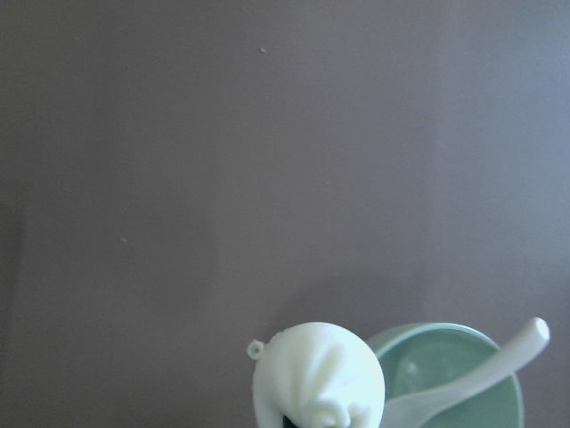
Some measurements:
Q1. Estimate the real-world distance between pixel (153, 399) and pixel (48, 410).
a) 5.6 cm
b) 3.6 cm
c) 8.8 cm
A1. a)

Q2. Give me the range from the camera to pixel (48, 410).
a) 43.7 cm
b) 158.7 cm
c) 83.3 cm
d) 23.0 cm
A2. d)

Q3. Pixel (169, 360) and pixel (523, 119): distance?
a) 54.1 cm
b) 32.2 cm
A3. b)

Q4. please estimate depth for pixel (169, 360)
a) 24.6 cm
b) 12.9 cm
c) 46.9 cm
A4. a)

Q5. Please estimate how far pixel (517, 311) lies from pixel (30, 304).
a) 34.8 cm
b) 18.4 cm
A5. a)

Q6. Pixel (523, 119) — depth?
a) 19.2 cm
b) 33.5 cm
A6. b)

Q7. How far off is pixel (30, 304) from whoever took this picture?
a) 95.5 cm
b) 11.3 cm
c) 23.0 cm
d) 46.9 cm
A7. c)

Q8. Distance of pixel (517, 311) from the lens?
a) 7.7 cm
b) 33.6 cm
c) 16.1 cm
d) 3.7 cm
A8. b)

